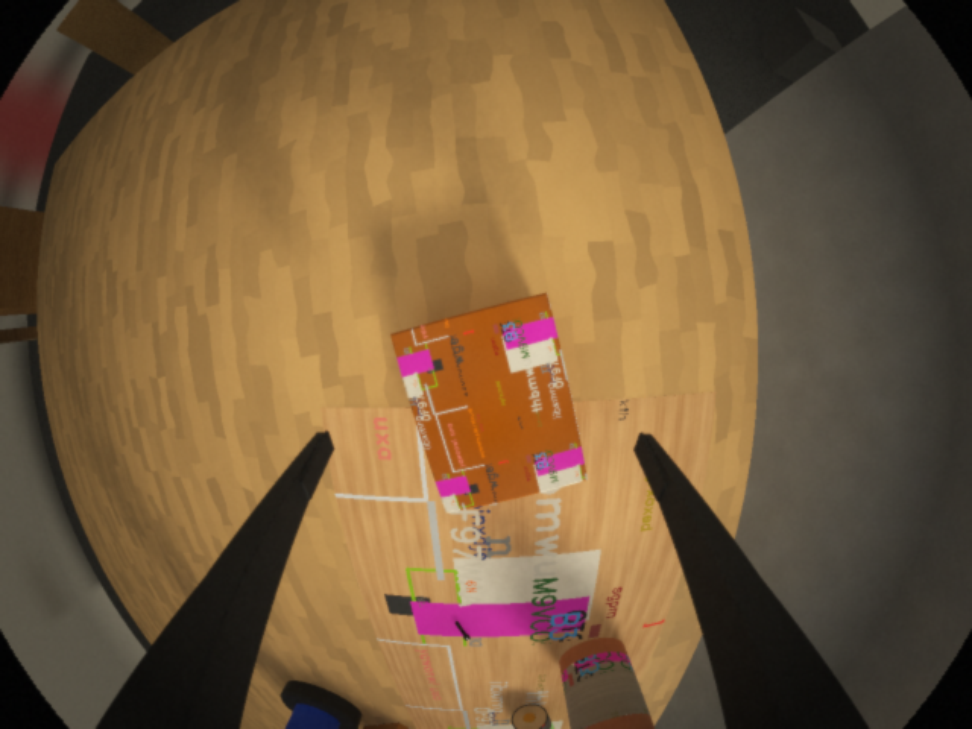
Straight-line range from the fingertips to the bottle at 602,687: 201 millimeters.
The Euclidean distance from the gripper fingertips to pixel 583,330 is 86 millimeters.
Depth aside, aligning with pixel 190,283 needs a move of 191 millimeters left and 40 millimeters up.
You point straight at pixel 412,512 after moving 40 millimeters left and 84 millimeters down.
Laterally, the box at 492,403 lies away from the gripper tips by 3 millimeters right.
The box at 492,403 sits 124 millimeters from the camera.
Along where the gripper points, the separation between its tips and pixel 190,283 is 88 millimeters.
